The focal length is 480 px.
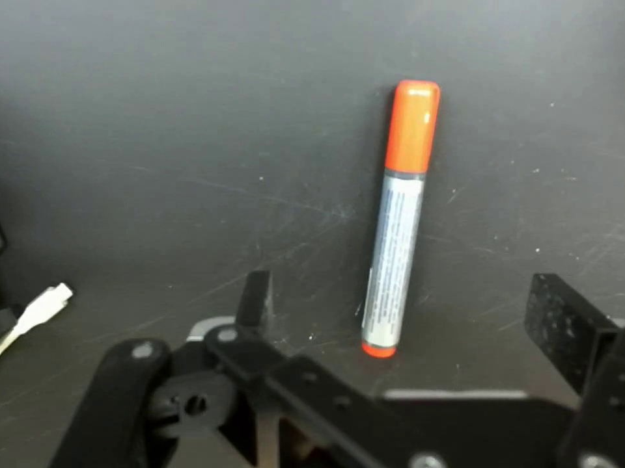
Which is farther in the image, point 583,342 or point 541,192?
point 541,192

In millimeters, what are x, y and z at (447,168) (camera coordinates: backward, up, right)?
(-218, 30, 62)

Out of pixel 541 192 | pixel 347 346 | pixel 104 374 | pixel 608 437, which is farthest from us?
pixel 347 346

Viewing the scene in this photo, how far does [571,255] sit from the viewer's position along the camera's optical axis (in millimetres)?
233

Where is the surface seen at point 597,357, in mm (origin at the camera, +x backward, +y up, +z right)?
(-124, -32, 74)

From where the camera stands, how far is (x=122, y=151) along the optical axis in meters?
0.22

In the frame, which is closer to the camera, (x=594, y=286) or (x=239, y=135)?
(x=239, y=135)

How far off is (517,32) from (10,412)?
0.32 metres

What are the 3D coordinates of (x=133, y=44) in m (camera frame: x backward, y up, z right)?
(-0.201, 0.080, -0.075)

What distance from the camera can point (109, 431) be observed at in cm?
8.4

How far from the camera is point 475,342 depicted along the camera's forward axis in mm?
251

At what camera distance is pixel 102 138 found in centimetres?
21.4

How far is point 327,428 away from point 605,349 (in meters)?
0.08

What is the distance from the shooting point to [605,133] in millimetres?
212

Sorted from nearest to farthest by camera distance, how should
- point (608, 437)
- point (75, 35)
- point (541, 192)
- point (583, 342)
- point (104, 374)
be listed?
1. point (608, 437)
2. point (104, 374)
3. point (583, 342)
4. point (75, 35)
5. point (541, 192)

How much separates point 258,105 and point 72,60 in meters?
0.08

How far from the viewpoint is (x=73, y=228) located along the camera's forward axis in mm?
229

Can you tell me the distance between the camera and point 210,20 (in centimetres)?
19.7

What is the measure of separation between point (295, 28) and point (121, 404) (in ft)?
0.53

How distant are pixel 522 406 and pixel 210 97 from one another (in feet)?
0.56

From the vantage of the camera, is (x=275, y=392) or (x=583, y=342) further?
(x=583, y=342)

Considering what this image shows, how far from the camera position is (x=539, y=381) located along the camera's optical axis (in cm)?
26.0

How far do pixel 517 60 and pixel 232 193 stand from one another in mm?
137
